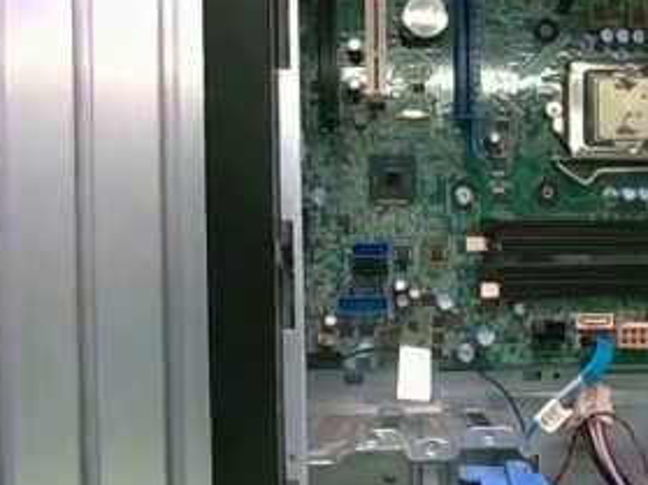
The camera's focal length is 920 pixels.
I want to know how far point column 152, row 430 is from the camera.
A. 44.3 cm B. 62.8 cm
A. 44.3 cm

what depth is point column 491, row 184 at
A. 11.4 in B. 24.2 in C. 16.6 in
C. 16.6 in

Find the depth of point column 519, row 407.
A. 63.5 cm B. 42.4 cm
B. 42.4 cm

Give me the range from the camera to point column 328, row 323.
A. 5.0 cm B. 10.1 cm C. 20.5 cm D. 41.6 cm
D. 41.6 cm

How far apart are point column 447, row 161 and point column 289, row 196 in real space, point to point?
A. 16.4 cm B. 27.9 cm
A. 16.4 cm

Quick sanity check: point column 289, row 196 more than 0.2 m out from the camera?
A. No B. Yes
B. Yes

